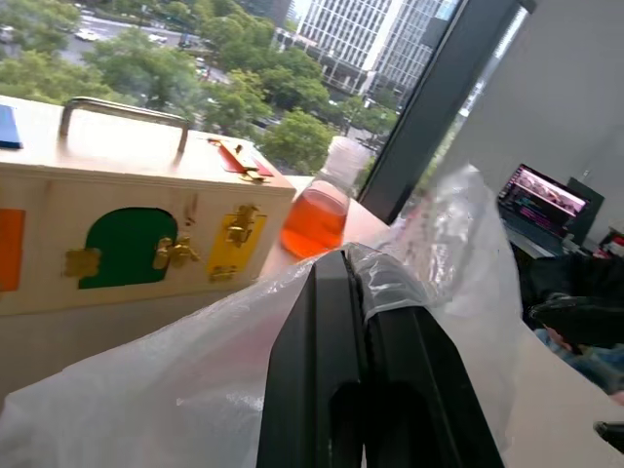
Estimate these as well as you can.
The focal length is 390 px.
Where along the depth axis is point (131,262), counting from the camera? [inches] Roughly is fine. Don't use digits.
Eleven inches
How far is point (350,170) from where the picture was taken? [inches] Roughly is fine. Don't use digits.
Eighteen inches
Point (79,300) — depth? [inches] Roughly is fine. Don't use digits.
Eleven inches
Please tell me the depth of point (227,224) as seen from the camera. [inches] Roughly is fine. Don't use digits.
Twelve inches
